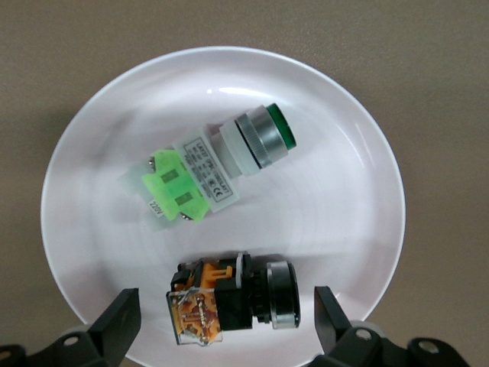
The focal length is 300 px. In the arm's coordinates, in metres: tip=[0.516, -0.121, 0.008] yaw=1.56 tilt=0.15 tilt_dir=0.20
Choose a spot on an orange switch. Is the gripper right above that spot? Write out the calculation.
Orange switch: pixel (229, 302)
Spot straight below the gripper: (226, 292)
Gap right in the picture: about 0.002 m
Gap up in the picture: about 0.005 m (measured parallel to the ground, though from here the point appears below the landing spot)
Picture right, in the arm's axes = (cos(yaw), sin(yaw)) = (cos(1.56), sin(1.56)) = (0.011, 1.000)
Picture up, in the arm's axes = (-sin(yaw), cos(yaw)) = (-1.000, 0.011)
Move = gap right * picture right + gap up * picture up = 0.002 * (0.011, 1.000) + 0.005 * (-1.000, 0.011) = (-0.005, 0.002) m
Goal = tip + move = (0.516, -0.121) + (-0.005, 0.002) = (0.511, -0.119) m
Distance to move = sqrt((-0.005)^2 + 0.002^2) = 0.005 m
Lined up (within 0.02 m)? 0.005 < 0.02, so yes
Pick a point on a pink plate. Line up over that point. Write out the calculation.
Pink plate: pixel (359, 176)
Spot straight below the gripper: (226, 292)
Gap right in the picture: about 0.072 m
Gap up in the picture: about 0.063 m
Picture right, in the arm's axes = (cos(yaw), sin(yaw)) = (cos(1.56), sin(1.56)) = (0.011, 1.000)
Picture up, in the arm's axes = (-sin(yaw), cos(yaw)) = (-1.000, 0.011)
Move = gap right * picture right + gap up * picture up = 0.072 * (0.011, 1.000) + 0.063 * (-1.000, 0.011) = (-0.062, 0.073) m
Goal = tip + move = (0.516, -0.121) + (-0.062, 0.073) = (0.454, -0.048) m
Distance to move = sqrt((-0.062)^2 + 0.073^2) = 0.096 m
Lined up before the move (within 0.02 m)? 0.096 >= 0.02, so no
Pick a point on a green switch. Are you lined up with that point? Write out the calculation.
Green switch: pixel (218, 168)
Spot straight below the gripper: (226, 292)
Gap right in the picture: about -0.002 m
Gap up in the picture: about 0.073 m
Picture right, in the arm's axes = (cos(yaw), sin(yaw)) = (cos(1.56), sin(1.56)) = (0.011, 1.000)
Picture up, in the arm's axes = (-sin(yaw), cos(yaw)) = (-1.000, 0.011)
Move = gap right * picture right + gap up * picture up = -0.002 * (0.011, 1.000) + 0.073 * (-1.000, 0.011) = (-0.073, -0.001) m
Goal = tip + move = (0.516, -0.121) + (-0.073, -0.001) = (0.443, -0.122) m
Distance to move = sqrt((-0.073)^2 + (-0.001)^2) = 0.073 m
Lined up (within 0.02 m)? 0.073 >= 0.02, so no
